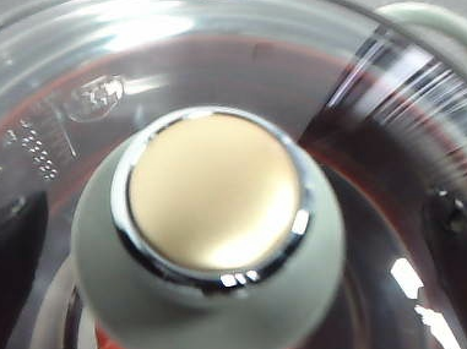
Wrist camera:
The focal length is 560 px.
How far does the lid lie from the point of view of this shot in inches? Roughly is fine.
Depth: 8 inches.
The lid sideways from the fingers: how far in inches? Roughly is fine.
Looks like 3 inches to the left.
